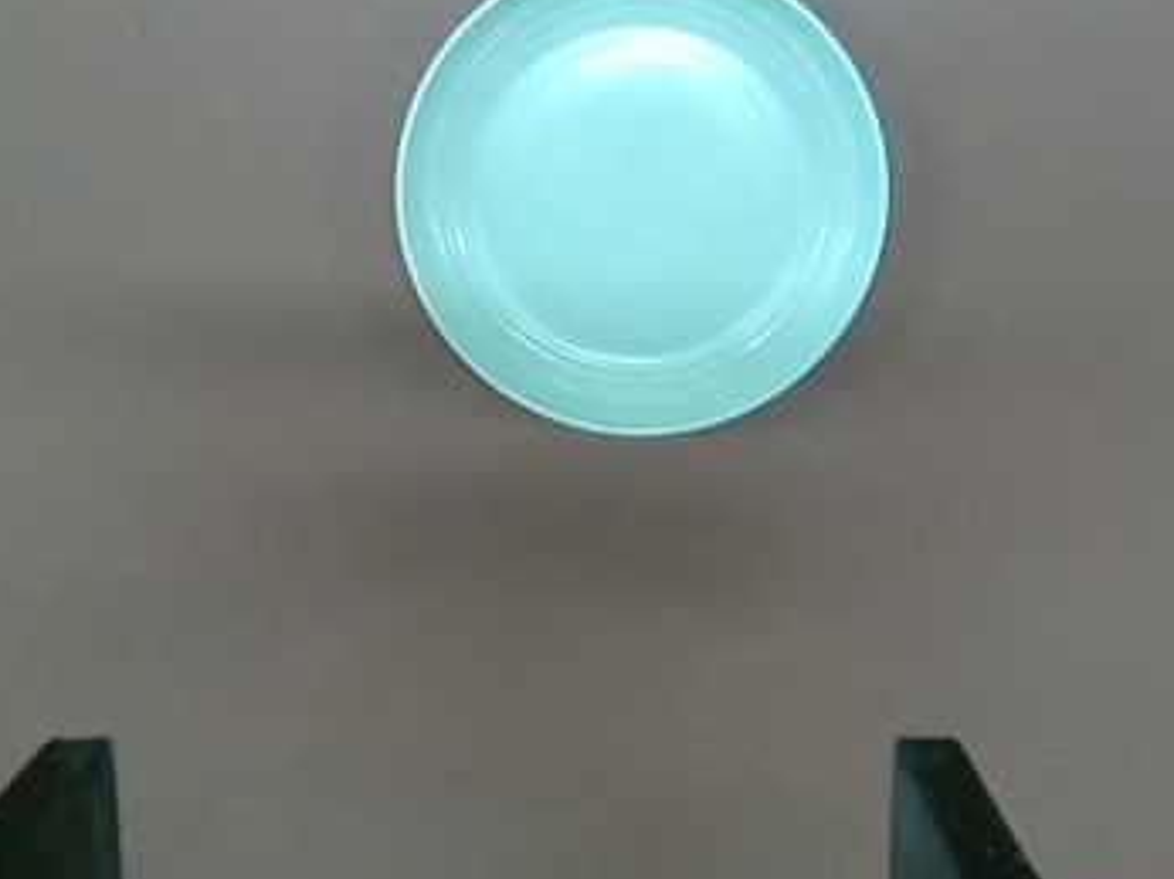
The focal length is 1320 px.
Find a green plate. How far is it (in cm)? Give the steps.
Position in the image: (642, 167)
Endpoints: (398, 190), (887, 190)
Apparent span = 887 - 398 = 489 px
Real span ~ 19.6 cm
Depth = focal length * real span / apparent span = 1320 * 19.6 / 489 = 52.9 cm
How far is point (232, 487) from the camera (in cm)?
57.4
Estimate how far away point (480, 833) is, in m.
0.60
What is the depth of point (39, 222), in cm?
55.5
